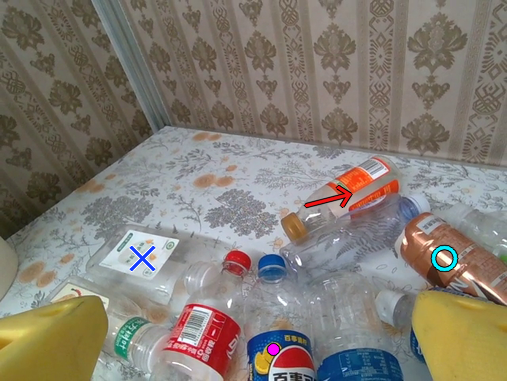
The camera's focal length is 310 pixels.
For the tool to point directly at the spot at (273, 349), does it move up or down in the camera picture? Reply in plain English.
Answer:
Head down to aim at the spot at (273, 349).
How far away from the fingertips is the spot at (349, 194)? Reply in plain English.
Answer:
About 30.1 centimeters straight-line.
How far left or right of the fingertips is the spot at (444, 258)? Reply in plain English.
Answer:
17.1 centimeters to the right.
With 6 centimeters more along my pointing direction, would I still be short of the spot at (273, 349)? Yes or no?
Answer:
Yes.
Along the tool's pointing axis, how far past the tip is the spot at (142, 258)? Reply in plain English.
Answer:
I'd say 23.4 centimeters.
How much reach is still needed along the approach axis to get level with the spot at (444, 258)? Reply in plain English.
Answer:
15.6 centimeters or so.
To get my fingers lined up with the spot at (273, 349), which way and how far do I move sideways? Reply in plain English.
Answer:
My estimate is 1.4 centimeters to the right.
